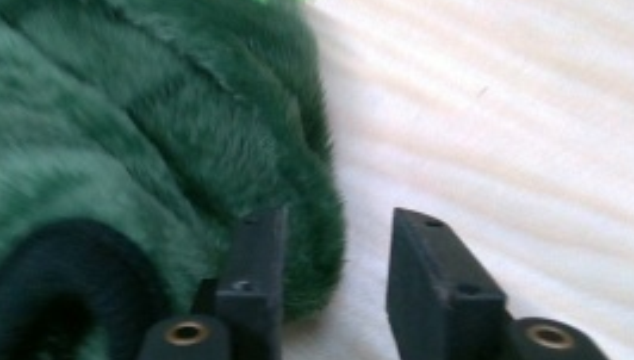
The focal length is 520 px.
### Checking: how far is the spot at pixel column 234, row 108 from my camera right now, in mm? Roughly is fine.
about 115 millimetres

### Could you tell me how far apart the spot at pixel column 628, row 27 and the spot at pixel column 263, row 289 really are, in mm? Roughly is fine.
about 174 millimetres

### Hey, which is nearer the camera, the spot at pixel column 532, row 137 or the spot at pixel column 187, row 215?
the spot at pixel column 187, row 215

### What's the range from the camera to the spot at pixel column 628, row 27, in mm? Roughly is fine.
about 186 millimetres

### The spot at pixel column 263, row 289 is how far from the camera, in mm? Roughly is fine.
about 72 millimetres

### Which is further off, the spot at pixel column 442, row 91 or the spot at pixel column 237, row 287?
the spot at pixel column 442, row 91

### Kindly provide the distance between the spot at pixel column 442, row 91 and the spot at pixel column 237, row 287. (in mm) Roughly is fine.
about 120 millimetres

